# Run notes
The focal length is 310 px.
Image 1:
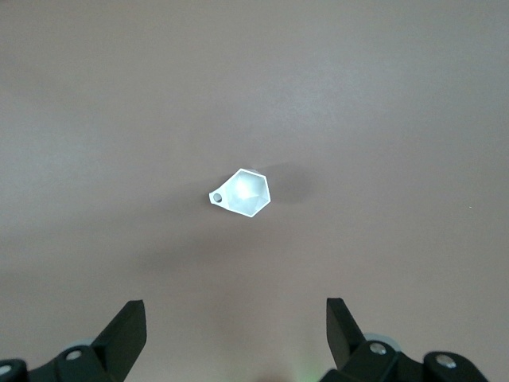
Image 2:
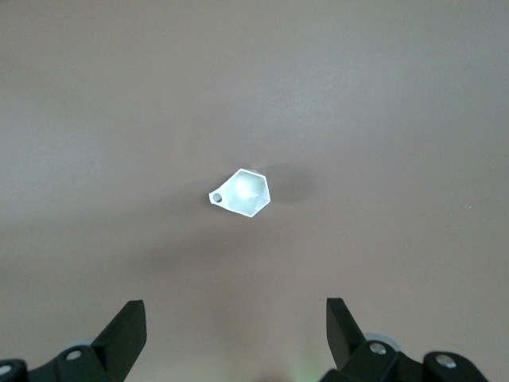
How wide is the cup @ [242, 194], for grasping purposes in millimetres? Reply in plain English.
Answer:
About 102 mm across.
